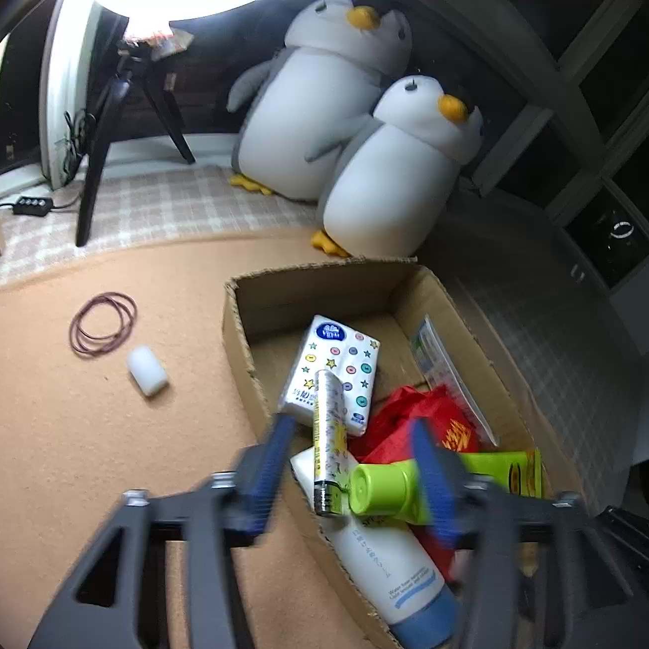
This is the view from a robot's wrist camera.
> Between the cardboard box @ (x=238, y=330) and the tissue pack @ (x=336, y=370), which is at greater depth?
tissue pack
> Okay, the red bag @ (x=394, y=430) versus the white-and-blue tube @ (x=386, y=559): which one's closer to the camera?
white-and-blue tube
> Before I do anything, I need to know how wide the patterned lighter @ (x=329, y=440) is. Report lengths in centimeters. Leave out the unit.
1.8
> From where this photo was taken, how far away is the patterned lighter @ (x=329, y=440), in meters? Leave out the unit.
0.156
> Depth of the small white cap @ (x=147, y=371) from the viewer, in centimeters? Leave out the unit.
16.7
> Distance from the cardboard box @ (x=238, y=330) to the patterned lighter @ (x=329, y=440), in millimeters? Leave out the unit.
74
